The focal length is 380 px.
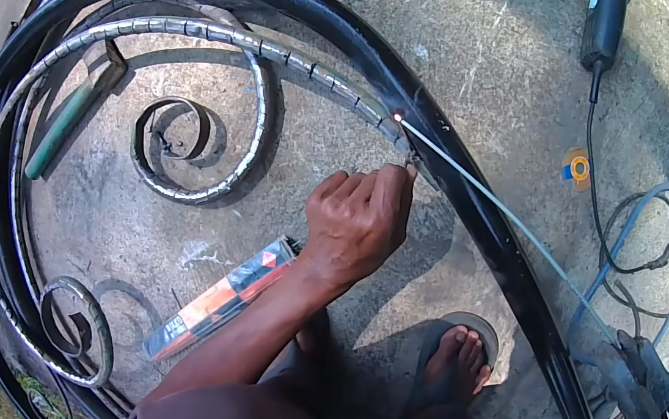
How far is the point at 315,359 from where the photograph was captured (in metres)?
0.468

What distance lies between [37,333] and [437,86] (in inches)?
31.29

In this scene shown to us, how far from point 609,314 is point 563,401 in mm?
168

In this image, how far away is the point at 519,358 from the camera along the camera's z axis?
0.480m

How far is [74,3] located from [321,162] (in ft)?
1.393

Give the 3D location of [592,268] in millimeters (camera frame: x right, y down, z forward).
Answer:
(374, 78, 445)

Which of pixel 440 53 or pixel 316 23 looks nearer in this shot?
pixel 316 23

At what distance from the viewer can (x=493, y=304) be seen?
46.7cm

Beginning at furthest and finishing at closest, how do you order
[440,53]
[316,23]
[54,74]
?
1. [54,74]
2. [440,53]
3. [316,23]

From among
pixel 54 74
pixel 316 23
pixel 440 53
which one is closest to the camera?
pixel 316 23

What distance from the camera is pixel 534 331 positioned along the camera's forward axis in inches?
14.76

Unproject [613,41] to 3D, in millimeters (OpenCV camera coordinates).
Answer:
(354, -221, 344)

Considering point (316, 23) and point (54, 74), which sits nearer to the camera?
point (316, 23)

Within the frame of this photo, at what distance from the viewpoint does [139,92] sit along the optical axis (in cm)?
46.9

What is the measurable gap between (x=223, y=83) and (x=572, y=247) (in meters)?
0.520

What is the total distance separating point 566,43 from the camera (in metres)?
0.401

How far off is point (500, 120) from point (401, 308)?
0.907 ft

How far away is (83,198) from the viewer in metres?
0.506

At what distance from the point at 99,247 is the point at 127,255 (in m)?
0.060

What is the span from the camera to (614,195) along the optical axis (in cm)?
42.7

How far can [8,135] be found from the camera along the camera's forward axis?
19.05 inches

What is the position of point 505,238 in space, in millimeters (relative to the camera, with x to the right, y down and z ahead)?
(174, 27, 355)
